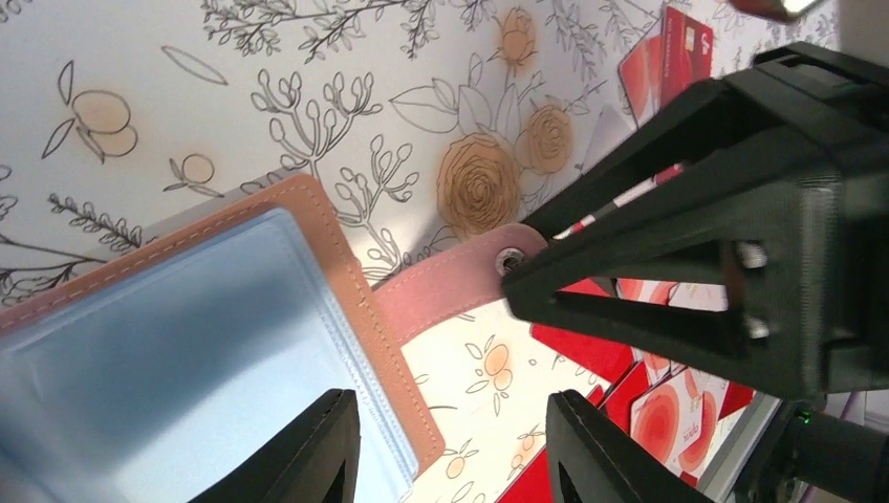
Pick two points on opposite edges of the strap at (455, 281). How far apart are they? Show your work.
True span ≈ 5.7 cm
Edges: (384, 315), (543, 241)
Span in pixels = √((543 - 384)² + (315 - 241)²) = 175 px
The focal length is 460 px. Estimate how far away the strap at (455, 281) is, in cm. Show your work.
Depth = focal length × true span / span in pixels = 460 × 5.7 / 175 = 15.0 cm
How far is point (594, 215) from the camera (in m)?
0.17
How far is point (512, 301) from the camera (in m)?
0.14
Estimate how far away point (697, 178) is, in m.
0.10
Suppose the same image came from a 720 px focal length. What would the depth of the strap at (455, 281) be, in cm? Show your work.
Depth = focal length × true span / span in pixels = 720 × 5.7 / 175 = 23.5 cm
